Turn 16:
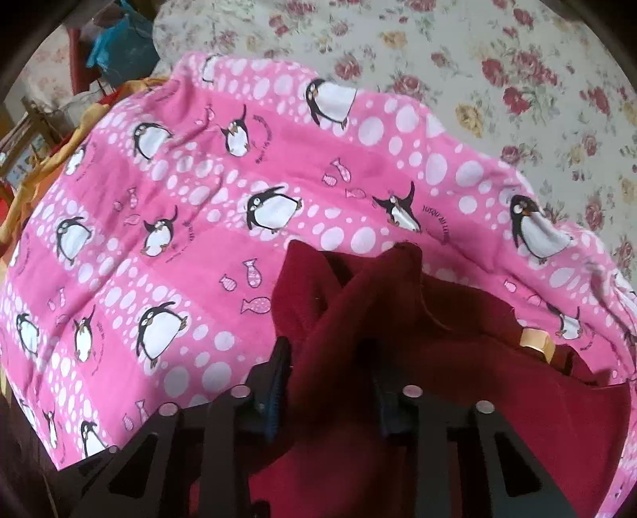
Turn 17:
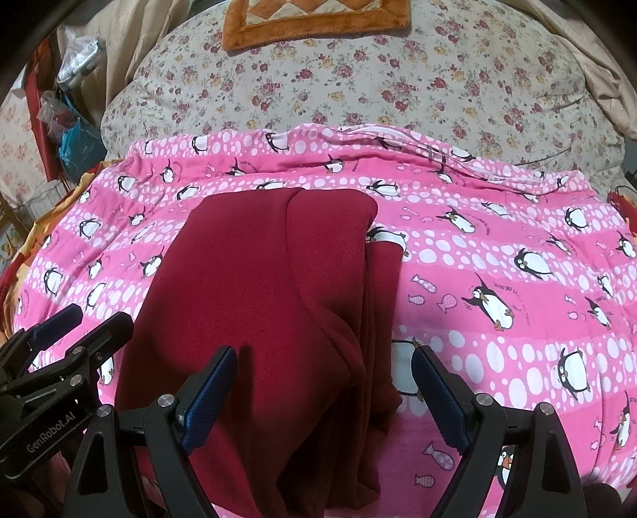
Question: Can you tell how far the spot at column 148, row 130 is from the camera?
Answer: It's about 443 millimetres away.

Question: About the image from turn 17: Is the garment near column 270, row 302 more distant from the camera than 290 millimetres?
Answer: No.

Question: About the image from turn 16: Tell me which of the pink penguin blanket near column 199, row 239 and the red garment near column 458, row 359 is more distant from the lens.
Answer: I'd go with the pink penguin blanket.

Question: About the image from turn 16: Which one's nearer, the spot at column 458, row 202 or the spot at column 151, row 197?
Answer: The spot at column 458, row 202 is closest.

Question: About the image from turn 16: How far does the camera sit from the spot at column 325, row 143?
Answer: Approximately 185 millimetres.

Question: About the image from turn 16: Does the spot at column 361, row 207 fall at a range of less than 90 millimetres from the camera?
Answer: No.

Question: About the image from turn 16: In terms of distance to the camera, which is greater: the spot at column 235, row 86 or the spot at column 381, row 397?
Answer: The spot at column 235, row 86 is the farther one.

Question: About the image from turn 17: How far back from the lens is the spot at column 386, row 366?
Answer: It's about 142 millimetres away.

